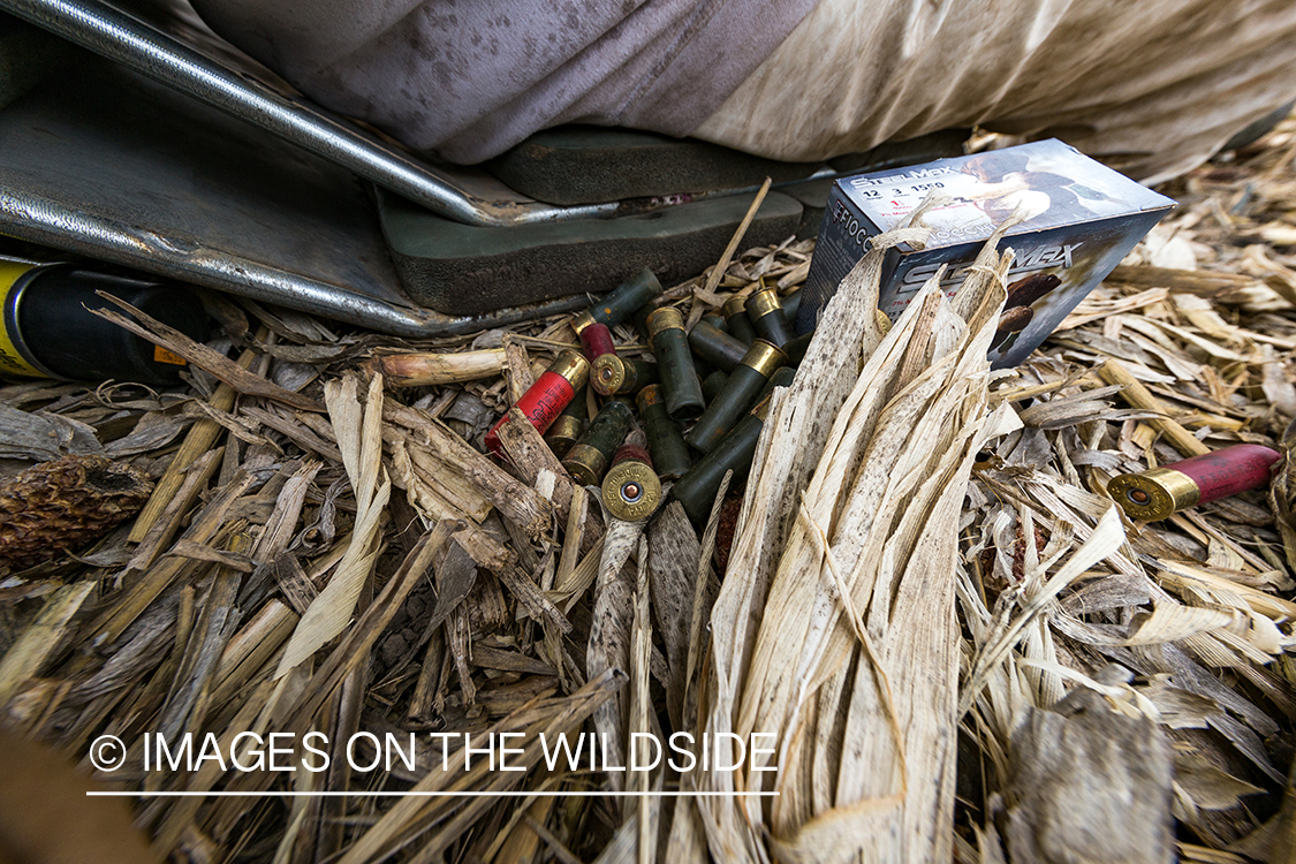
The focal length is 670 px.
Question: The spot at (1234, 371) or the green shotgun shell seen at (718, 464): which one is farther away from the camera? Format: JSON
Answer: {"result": "spot at (1234, 371)"}

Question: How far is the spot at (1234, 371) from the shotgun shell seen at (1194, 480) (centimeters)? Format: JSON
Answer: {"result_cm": 12.5}

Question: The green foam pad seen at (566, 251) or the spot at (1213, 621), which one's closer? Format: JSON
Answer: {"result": "spot at (1213, 621)"}

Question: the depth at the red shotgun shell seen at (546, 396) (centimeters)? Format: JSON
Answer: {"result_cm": 27.8}

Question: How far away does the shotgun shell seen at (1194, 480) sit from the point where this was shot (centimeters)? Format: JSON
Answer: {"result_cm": 25.9}

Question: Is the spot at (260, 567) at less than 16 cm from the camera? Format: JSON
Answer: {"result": false}

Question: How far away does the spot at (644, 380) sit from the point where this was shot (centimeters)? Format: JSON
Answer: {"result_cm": 31.0}

